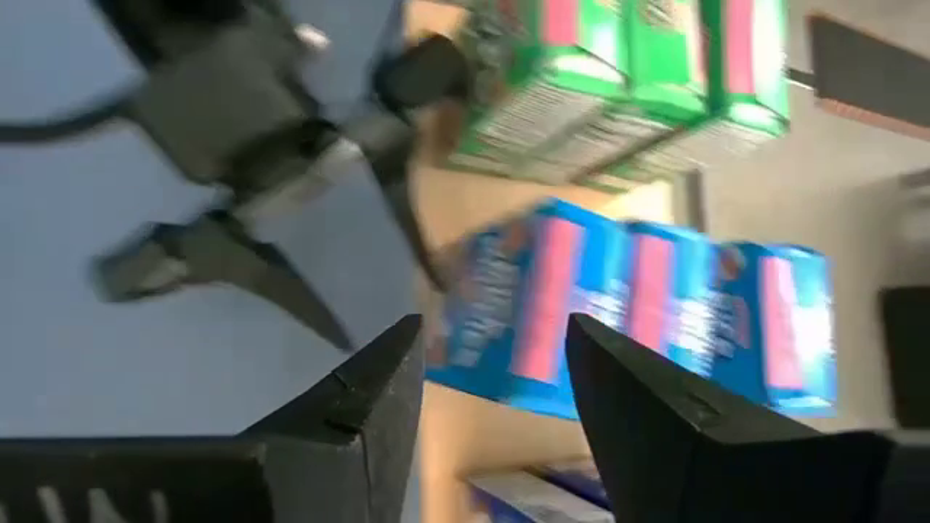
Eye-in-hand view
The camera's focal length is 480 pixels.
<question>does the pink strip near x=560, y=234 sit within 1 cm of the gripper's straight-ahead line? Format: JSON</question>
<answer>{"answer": false}</answer>
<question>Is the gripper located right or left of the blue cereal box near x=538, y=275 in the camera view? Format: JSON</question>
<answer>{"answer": "left"}</answer>
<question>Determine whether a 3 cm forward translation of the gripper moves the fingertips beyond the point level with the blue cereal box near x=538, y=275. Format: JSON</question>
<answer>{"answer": false}</answer>
